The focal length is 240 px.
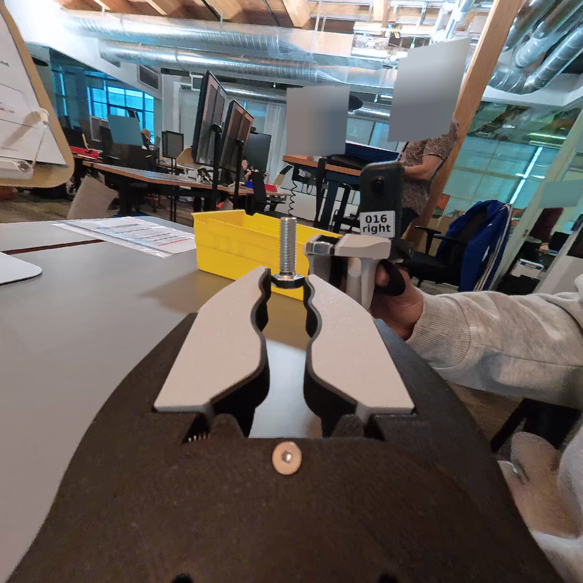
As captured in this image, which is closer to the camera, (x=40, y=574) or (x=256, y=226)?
(x=40, y=574)

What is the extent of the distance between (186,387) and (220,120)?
4.461 feet

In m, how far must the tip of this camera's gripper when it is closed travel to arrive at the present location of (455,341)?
0.23

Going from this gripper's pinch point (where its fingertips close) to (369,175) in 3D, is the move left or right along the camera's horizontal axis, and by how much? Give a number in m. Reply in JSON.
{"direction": "right", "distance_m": 0.088}

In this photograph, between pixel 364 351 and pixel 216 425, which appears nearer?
pixel 216 425

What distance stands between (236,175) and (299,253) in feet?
4.02

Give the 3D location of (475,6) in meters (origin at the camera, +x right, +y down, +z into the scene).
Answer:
(1.887, -2.921, 2.510)

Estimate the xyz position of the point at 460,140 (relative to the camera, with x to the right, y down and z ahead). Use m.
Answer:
(1.590, -1.416, 2.298)

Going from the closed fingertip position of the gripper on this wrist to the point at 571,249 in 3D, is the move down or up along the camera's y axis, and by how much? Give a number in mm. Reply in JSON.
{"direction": "up", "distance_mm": 104}

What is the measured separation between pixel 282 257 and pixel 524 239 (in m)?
4.46

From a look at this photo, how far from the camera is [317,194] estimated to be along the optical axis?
1.65m

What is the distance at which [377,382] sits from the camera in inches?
2.74

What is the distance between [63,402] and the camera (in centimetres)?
18.6

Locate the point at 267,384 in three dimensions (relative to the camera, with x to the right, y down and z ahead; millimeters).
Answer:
(-8, 30, 79)

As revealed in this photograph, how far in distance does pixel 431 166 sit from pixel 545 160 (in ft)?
15.40

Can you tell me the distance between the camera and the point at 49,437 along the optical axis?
0.534ft

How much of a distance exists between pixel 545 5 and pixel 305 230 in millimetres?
3022

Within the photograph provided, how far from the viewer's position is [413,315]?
265 mm

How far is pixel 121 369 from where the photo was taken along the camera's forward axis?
0.22 metres

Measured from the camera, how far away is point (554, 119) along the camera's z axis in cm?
360.3

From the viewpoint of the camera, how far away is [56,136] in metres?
0.33

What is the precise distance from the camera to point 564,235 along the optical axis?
126.71 inches

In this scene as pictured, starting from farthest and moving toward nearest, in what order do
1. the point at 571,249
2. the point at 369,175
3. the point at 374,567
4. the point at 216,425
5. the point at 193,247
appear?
the point at 571,249 > the point at 193,247 > the point at 369,175 > the point at 216,425 > the point at 374,567

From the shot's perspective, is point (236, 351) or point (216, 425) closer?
point (216, 425)

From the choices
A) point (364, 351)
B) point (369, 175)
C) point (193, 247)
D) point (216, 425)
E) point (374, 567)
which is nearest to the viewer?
point (374, 567)

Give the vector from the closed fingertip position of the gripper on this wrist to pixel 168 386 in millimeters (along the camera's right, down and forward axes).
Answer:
(-33, 36, -76)

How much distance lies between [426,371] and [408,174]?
6.839ft
